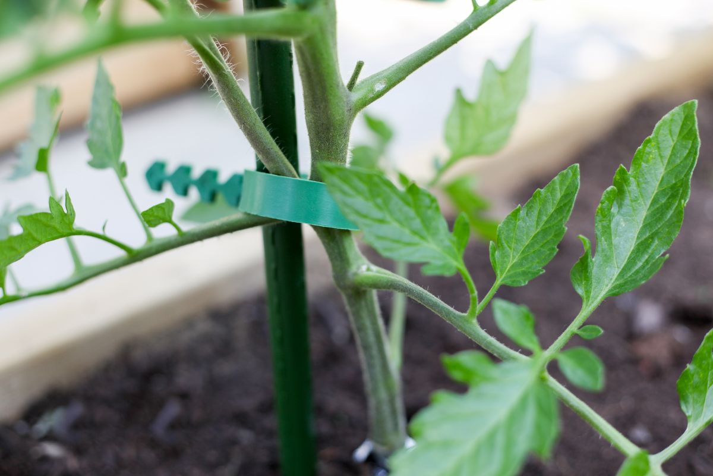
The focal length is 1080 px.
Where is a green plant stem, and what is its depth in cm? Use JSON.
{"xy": [489, 346], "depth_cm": 29.2}
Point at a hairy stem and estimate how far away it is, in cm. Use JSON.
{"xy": [368, 343], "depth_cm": 37.1}
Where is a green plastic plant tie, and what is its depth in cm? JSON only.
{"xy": [257, 195], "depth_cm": 33.1}
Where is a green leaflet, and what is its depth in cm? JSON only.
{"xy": [641, 210], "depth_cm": 29.6}
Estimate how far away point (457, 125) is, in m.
0.409
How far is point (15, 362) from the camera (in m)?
0.501
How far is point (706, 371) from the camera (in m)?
0.299
